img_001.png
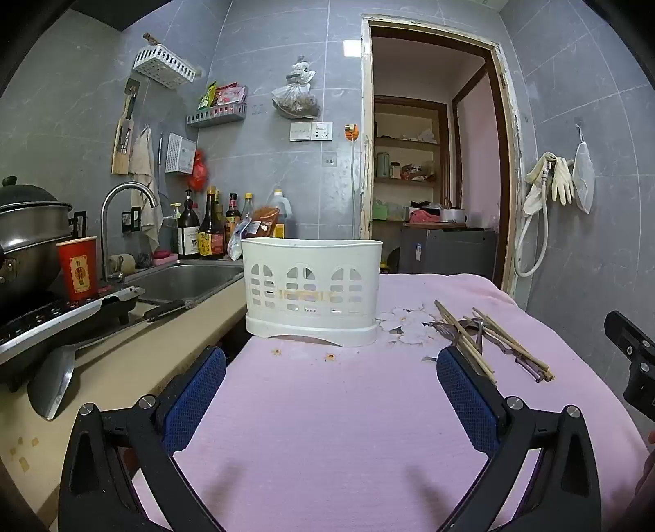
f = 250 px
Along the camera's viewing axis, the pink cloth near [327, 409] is 19.4 centimetres out.
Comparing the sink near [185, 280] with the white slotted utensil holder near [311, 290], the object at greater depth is the sink.
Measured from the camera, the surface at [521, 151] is 79.5 centimetres away.
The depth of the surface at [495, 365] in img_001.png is 24.3 centimetres.
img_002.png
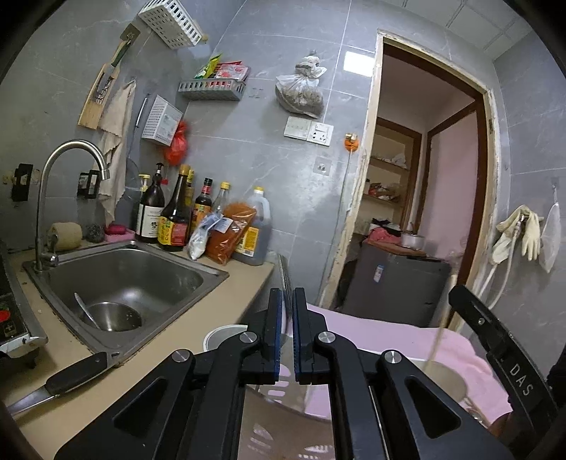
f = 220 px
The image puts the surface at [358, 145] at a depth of 71.3 centimetres.
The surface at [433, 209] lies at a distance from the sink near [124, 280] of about 202.6 centimetres.
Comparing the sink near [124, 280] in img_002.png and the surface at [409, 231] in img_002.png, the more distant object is the surface at [409, 231] in img_002.png.
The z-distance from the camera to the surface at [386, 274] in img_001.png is 65.0 centimetres.
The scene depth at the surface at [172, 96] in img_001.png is 66.5 centimetres.
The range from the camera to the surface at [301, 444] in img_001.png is 15.4 centimetres.
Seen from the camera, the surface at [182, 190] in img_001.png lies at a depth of 88.6 centimetres.
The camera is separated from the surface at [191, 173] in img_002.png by 72.7 centimetres.
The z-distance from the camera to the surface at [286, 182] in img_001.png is 94.2 centimetres.
